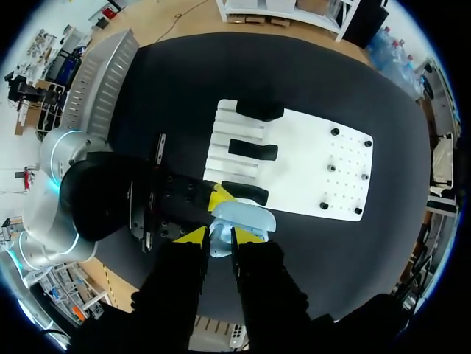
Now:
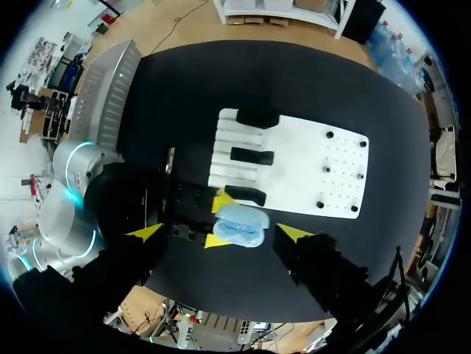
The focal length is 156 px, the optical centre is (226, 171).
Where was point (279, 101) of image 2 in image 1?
[281, 95]
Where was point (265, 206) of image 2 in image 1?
[267, 205]
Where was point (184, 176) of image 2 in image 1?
[176, 169]
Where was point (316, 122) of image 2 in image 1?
[321, 117]
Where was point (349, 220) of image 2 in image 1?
[352, 222]
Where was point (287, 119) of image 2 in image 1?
[290, 113]
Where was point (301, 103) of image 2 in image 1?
[305, 98]
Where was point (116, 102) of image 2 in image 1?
[110, 91]
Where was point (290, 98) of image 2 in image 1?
[293, 92]
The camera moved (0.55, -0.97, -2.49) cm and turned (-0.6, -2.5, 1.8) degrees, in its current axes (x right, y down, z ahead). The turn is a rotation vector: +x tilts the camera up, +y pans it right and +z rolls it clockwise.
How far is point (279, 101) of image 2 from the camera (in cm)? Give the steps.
In image 1: (281, 95)
Lens distortion: too large to triangulate
Estimated depth ≈ 24.4 cm
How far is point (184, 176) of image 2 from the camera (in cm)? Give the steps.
In image 1: (176, 169)
Lens distortion: small
Corrected for the turn = (176, 169) rotated by (0.6, 2.5, -1.8) degrees = (183, 169)
Shift in y = 169 - 176 = -7 px, too small to triangulate
Estimated depth ≈ 28.5 cm
